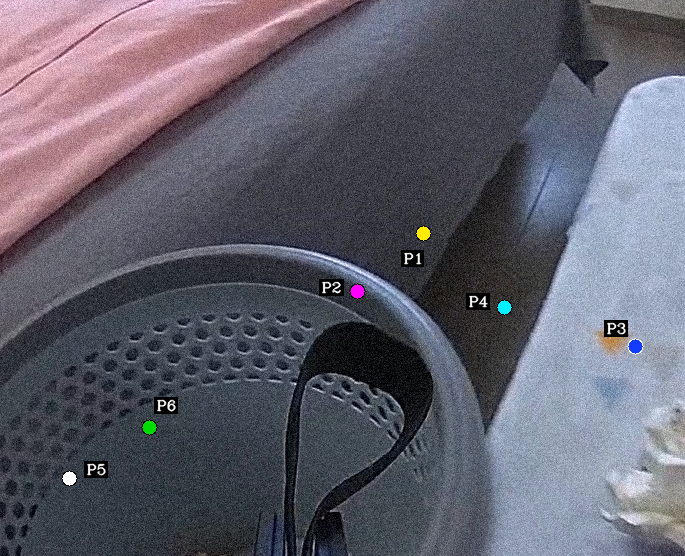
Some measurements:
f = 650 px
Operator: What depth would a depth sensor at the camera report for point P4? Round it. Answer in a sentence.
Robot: From the viewpoint of this photo, point P4 is 97 centimeters away.
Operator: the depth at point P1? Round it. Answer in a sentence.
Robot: The image puts point P1 at a depth of 67 centimeters.
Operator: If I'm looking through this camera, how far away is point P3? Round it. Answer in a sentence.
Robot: Along the camera's viewing axis, point P3 is 27 centimeters out.
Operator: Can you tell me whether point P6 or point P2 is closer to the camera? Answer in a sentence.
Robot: In this photo, of point P6 and point P2, the one closer to the camera is point P2.
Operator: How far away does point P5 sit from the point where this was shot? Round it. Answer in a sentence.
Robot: The scene depth at point P5 is 35 centimeters.
